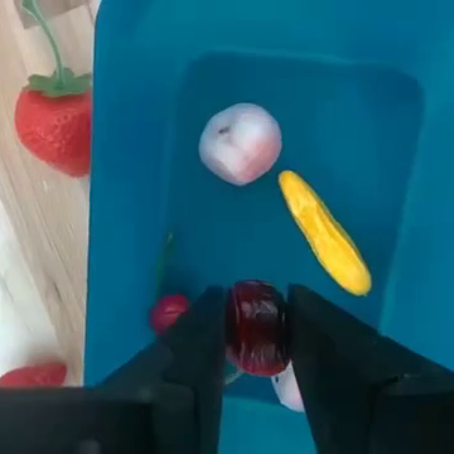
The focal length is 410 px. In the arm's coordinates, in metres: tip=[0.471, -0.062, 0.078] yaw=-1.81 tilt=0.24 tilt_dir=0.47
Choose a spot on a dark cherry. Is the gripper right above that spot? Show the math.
Dark cherry: at (256, 333)
Where the gripper would land: (256, 299)
Error right in the picture ≈ 0.001 m
Error up in the picture ≈ -0.005 m
Picture right, in the arm's axes = (cos(yaw), sin(yaw)) = (cos(-1.81), sin(-1.81)) = (-0.237, -0.972)
Picture up, in the arm's axes = (-sin(yaw), cos(yaw)) = (0.972, -0.237)
Move = error right · picture right + error up · picture up = 0.001 · (-0.237, -0.972) + (-0.005) · (0.972, -0.237) = (-0.005, 0.000) m
Goal = tip + move = (0.471, -0.062) + (-0.005, 0.000) = (0.466, -0.062) m
Length of the move = √((-0.005)² + 0.000²) = 0.005 m
Lined up (within 0.02 m)? 0.005 < 0.02, so yes
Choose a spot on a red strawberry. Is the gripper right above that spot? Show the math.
Red strawberry: at (43, 376)
Where the gripper would land: (256, 299)
Error right in the picture ≈ -0.110 m
Error up in the picture ≈ -0.073 m
Picture right, in the arm's axes = (cos(yaw), sin(yaw)) = (cos(-1.81), sin(-1.81)) = (-0.237, -0.972)
Picture up, in the arm's axes = (-sin(yaw), cos(yaw)) = (0.972, -0.237)
Move = error right · picture right + error up · picture up = -0.110 · (-0.237, -0.972) + (-0.073) · (0.972, -0.237) = (-0.045, 0.124) m
Goal = tip + move = (0.471, -0.062) + (-0.045, 0.124) = (0.426, 0.062) m
Length of the move = √((-0.045)² + 0.124²) = 0.132 m
Lined up (within 0.02 m)? 0.132 ≥ 0.02, so no
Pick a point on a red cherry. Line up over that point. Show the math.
Red cherry: at (172, 304)
Where the gripper would land: (256, 299)
Error right in the picture ≈ -0.042 m
Error up in the picture ≈ -0.030 m
Picture right, in the arm's axes = (cos(yaw), sin(yaw)) = (cos(-1.81), sin(-1.81)) = (-0.237, -0.972)
Picture up, in the arm's axes = (-sin(yaw), cos(yaw)) = (0.972, -0.237)
Move = error right · picture right + error up · picture up = -0.042 · (-0.237, -0.972) + (-0.030) · (0.972, -0.237) = (-0.019, 0.048) m
Goal = tip + move = (0.471, -0.062) + (-0.019, 0.048) = (0.452, -0.014) m
Length of the move = √((-0.019)² + 0.048²) = 0.052 m
Lined up to begin with (within 0.02 m)? 0.052 ≥ 0.02, so no
